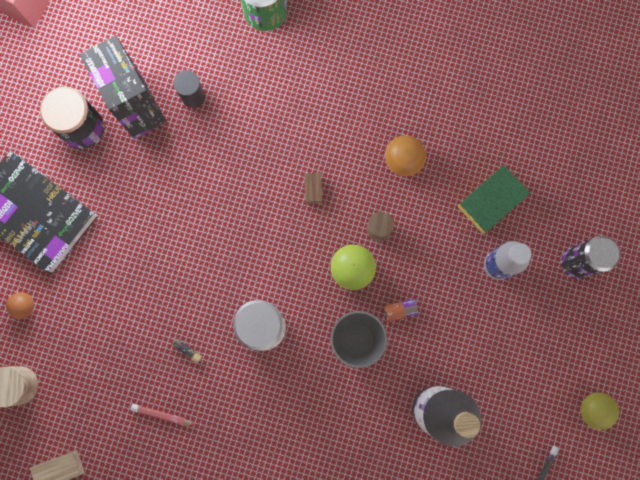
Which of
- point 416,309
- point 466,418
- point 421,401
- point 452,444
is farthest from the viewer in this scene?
point 416,309

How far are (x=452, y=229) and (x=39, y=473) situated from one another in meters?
0.76

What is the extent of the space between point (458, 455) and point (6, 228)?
81.0 cm

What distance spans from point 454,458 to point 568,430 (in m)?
0.19

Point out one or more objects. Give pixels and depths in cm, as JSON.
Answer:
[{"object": "pencil", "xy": [160, 415], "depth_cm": 132.4}, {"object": "sponge", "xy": [493, 199], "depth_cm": 135.4}]

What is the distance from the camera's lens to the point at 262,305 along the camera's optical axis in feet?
4.09

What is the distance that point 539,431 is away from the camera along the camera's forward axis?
4.359ft

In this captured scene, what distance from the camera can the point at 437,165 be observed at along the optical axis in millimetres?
1388

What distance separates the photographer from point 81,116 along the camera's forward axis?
1288 mm

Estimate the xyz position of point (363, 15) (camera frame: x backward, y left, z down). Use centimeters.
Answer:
(-142.4, -7.4, -38.2)

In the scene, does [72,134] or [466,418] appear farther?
[72,134]

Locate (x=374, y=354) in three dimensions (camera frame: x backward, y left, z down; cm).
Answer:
(-129.3, -8.4, 17.7)

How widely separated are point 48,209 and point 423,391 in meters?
0.67

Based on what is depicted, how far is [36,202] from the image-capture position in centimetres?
135.6

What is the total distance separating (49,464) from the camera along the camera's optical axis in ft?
4.26

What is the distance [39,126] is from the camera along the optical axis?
140.0cm

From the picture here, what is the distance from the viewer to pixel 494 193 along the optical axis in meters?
1.35

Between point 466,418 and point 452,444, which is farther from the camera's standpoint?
point 452,444
